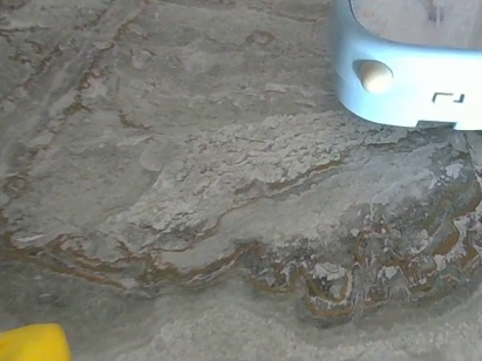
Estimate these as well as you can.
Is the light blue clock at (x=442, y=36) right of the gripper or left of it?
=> right
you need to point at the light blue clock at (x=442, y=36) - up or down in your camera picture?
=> up
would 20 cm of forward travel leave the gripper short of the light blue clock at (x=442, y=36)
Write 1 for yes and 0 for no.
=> 0
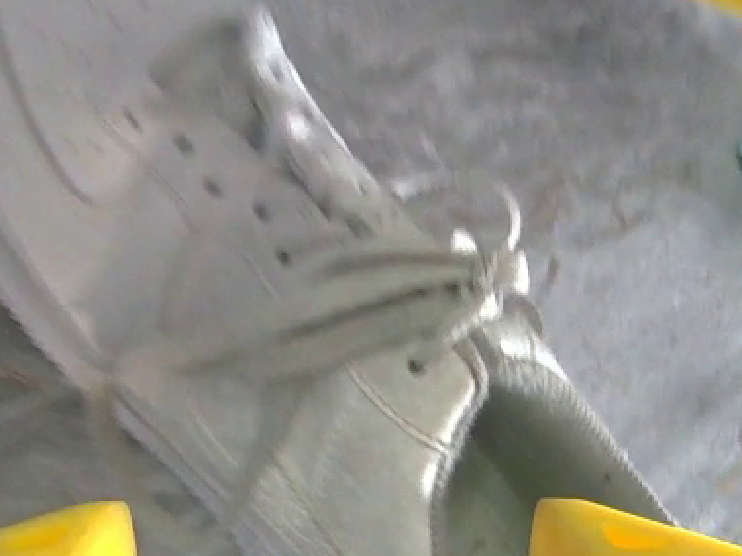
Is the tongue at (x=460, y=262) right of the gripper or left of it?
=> right
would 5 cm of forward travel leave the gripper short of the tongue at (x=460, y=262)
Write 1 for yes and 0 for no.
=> 1
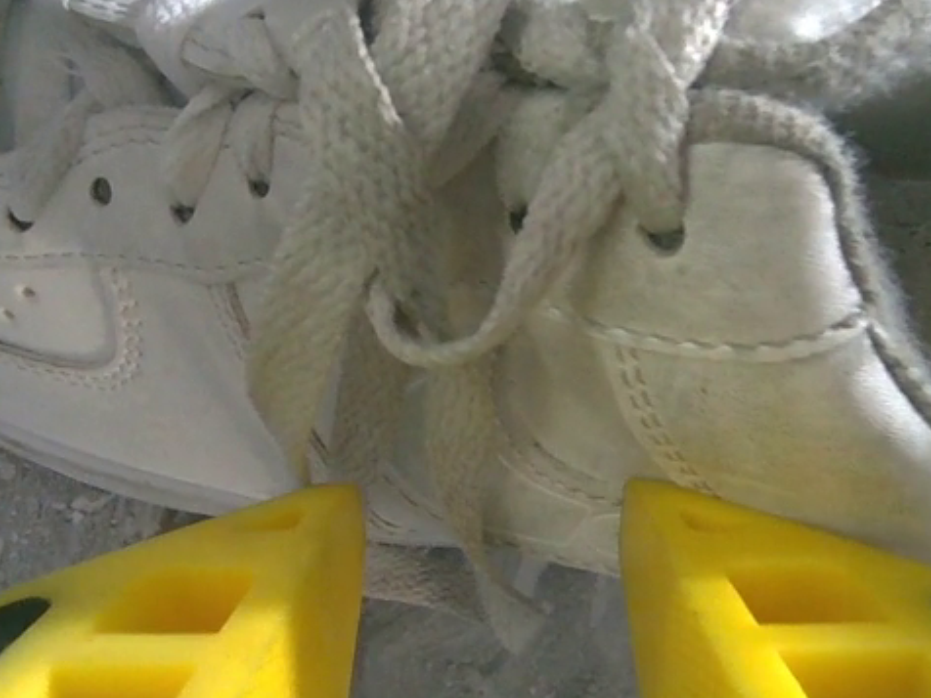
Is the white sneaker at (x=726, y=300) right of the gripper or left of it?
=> right
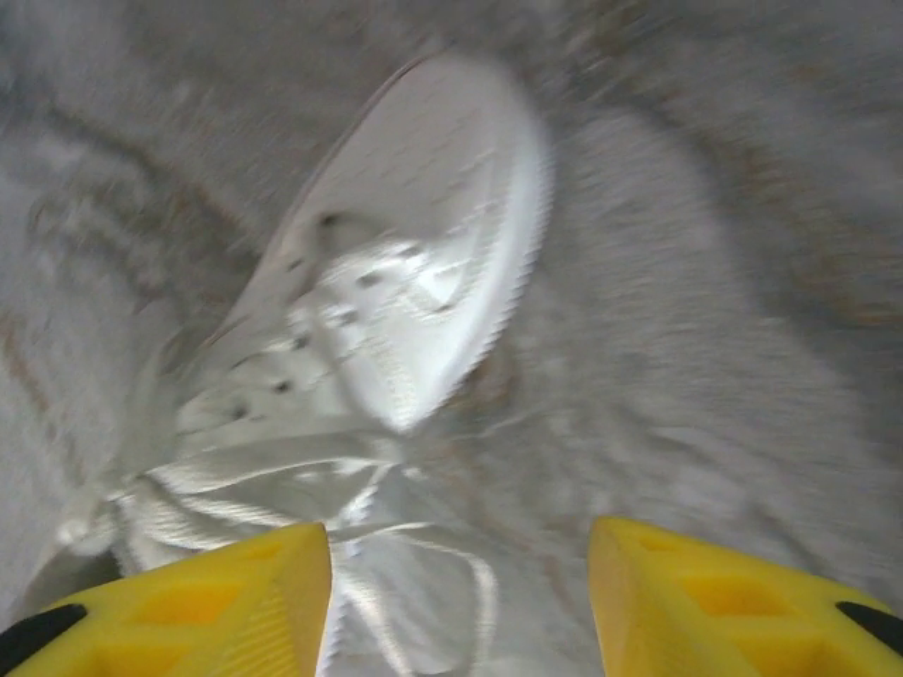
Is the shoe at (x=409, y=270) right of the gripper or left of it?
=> left
